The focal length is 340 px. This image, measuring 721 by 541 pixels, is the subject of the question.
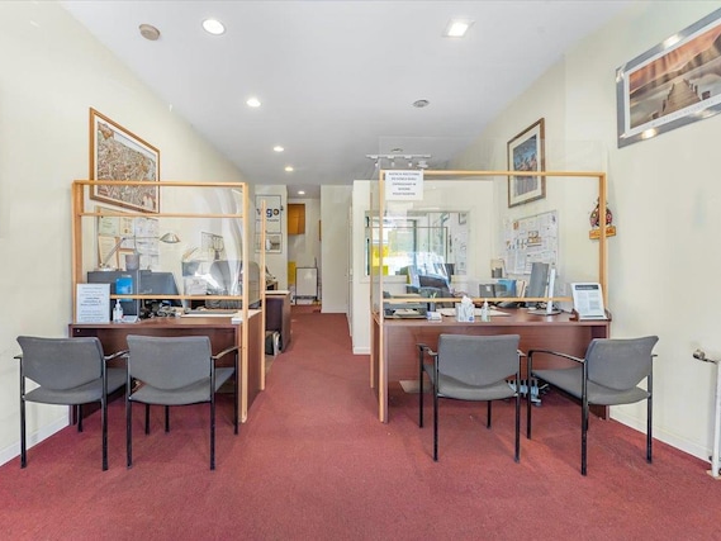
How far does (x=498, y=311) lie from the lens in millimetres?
3260

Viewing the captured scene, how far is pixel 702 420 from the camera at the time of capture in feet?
7.25

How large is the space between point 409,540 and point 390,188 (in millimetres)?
2289

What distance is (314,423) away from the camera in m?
2.65

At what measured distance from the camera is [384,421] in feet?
8.86

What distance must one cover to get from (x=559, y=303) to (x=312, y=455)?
248 centimetres

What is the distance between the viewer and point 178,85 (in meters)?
3.45

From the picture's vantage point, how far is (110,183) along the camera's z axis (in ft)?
8.43

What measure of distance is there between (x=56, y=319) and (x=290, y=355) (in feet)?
8.75

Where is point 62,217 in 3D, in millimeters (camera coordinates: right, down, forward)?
(-2227, -397, 2458)

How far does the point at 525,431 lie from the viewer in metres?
2.59

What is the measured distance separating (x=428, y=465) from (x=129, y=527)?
1602mm

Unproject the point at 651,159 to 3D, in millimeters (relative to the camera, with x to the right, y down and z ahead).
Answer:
(1984, -763, 2450)

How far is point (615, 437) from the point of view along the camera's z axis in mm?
2498

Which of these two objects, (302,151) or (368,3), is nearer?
(368,3)

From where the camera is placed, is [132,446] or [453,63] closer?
[132,446]

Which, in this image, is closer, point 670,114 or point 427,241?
point 670,114

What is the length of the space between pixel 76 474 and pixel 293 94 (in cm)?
365

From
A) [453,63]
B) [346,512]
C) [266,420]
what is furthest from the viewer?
[453,63]

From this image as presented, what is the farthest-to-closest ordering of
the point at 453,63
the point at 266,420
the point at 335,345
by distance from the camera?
the point at 335,345
the point at 453,63
the point at 266,420

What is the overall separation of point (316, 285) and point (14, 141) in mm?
7966

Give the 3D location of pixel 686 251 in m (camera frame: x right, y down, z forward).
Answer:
(2.04, -0.12, 2.26)

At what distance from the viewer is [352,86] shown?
11.6 feet
